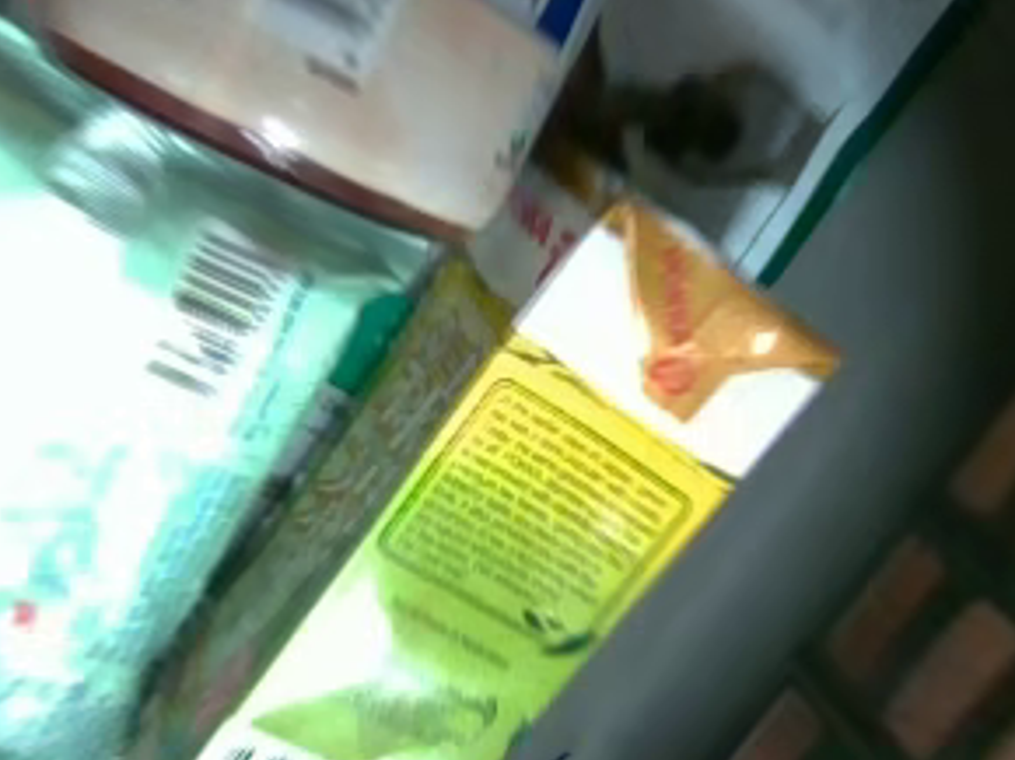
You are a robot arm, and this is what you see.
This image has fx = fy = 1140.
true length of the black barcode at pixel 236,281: 1.0 in.
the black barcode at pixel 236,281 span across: 0.6 in.
